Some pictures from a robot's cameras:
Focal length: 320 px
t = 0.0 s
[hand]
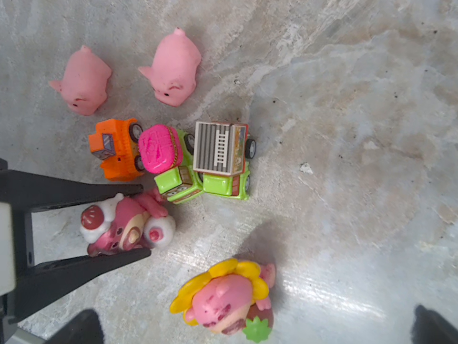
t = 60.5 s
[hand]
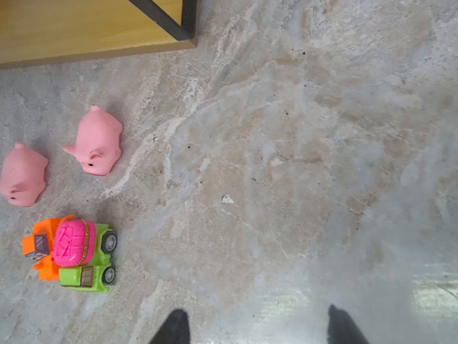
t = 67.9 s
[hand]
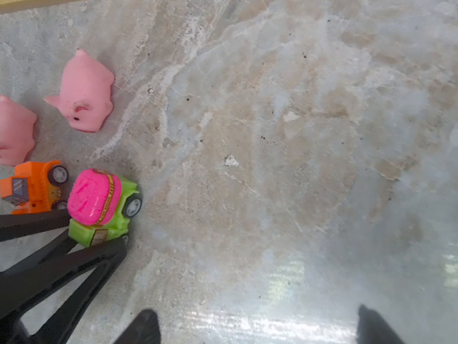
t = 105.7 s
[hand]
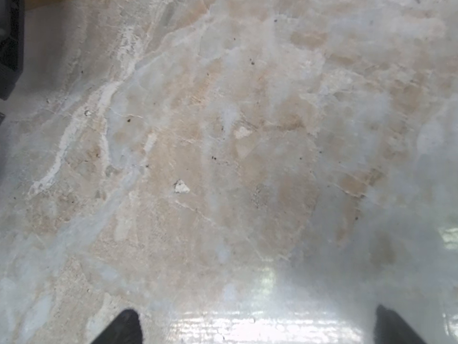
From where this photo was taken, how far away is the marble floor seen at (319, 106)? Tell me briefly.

Roughly 14.0cm.

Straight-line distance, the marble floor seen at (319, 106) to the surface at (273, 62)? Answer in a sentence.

It comes to 3.0cm.

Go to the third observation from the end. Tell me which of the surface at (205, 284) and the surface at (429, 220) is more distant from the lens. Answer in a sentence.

The surface at (205, 284) is more distant.

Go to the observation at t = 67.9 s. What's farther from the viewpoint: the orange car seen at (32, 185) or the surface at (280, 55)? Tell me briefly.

The orange car seen at (32, 185).

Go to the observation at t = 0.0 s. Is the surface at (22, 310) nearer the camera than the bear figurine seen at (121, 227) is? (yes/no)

Yes.

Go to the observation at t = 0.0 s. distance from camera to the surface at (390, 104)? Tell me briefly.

Looks like 18.6cm.

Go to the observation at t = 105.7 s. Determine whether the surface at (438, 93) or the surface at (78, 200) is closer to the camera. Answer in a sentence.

The surface at (438, 93) is closest.

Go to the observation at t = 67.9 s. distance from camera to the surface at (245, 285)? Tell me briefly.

About 18.5cm from the camera.

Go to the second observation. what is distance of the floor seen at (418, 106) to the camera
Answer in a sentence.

The floor seen at (418, 106) sits about 18.1cm away.

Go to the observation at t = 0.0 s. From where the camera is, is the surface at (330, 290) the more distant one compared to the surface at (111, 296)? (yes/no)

No.

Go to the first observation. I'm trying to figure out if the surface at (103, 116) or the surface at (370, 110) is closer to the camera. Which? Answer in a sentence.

The closer one is the surface at (370, 110).

